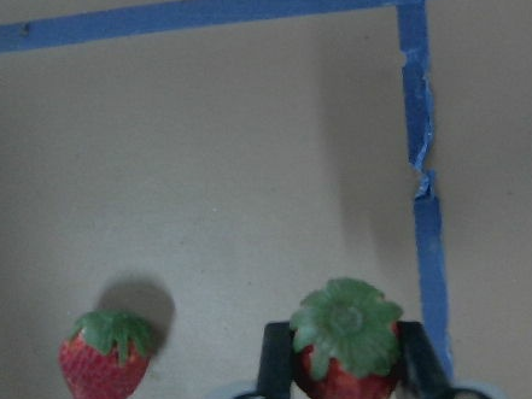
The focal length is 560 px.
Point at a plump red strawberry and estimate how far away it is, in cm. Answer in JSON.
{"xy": [104, 353], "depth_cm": 18.7}
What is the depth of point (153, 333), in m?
0.209
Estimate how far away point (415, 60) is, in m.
0.190
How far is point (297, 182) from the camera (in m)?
0.198
